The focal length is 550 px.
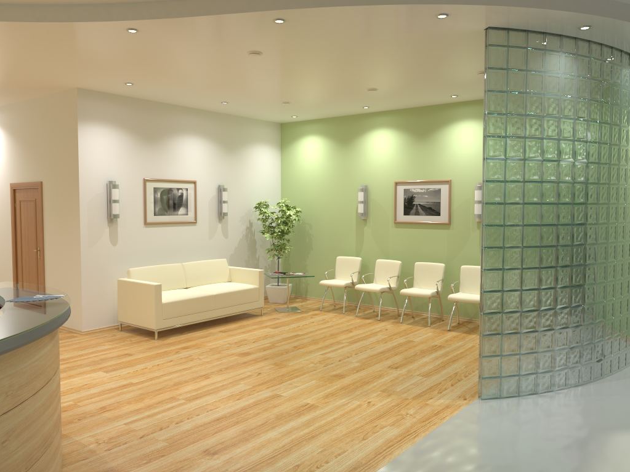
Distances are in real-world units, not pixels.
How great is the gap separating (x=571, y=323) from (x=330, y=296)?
5.19 meters

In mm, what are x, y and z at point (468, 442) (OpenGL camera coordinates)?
(1162, -1556, -4120)

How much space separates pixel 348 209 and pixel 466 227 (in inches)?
86.7

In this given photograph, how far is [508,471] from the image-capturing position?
12.1ft

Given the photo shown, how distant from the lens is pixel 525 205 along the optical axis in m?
5.00

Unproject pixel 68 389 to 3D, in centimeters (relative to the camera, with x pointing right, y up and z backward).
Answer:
(-238, -149, -527)

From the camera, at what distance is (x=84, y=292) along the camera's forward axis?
7492mm

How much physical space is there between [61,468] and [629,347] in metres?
5.69

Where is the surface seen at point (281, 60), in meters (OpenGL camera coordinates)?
(-0.37, 1.90, -5.90)

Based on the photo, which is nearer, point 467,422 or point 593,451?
point 593,451

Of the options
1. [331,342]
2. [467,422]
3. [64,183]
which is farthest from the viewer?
[64,183]

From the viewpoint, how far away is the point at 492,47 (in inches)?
190

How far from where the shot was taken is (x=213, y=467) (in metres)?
3.72

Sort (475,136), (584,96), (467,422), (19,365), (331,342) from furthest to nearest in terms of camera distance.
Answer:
1. (475,136)
2. (331,342)
3. (584,96)
4. (467,422)
5. (19,365)

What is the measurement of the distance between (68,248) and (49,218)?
660 millimetres

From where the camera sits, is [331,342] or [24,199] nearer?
[331,342]

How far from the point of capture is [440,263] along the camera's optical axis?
862 centimetres

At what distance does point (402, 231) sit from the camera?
900 cm

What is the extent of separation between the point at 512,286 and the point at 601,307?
1.27m

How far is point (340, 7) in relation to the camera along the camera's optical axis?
14.2 feet

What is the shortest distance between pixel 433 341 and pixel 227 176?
15.0 ft

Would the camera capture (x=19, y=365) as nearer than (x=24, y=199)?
Yes

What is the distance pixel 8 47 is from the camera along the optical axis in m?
5.43
